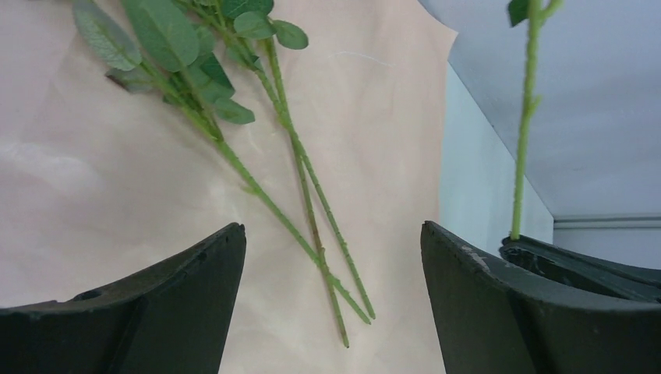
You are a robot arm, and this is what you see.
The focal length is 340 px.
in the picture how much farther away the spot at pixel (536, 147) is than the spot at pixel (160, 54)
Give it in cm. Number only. 46.8
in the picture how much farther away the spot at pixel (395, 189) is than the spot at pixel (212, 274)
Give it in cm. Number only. 27.8
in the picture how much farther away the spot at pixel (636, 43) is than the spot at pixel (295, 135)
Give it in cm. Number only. 15.4
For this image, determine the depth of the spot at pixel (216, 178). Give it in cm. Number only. 23.9
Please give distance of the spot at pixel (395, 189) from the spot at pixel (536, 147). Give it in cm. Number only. 44.0
